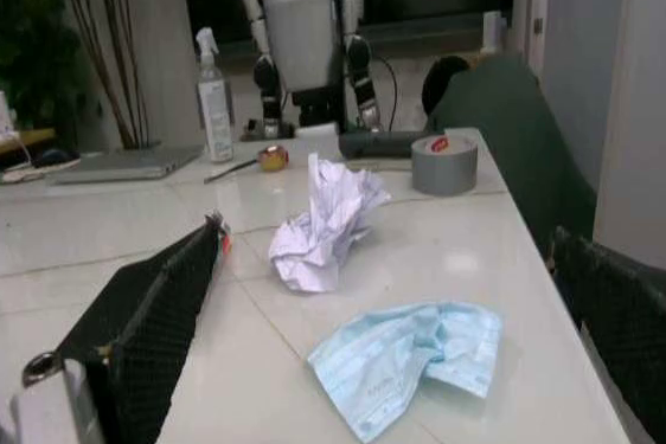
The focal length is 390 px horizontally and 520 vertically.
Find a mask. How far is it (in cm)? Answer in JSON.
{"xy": [408, 359], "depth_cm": 30.7}
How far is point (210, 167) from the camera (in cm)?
86.4
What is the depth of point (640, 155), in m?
0.71
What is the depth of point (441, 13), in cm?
221.5
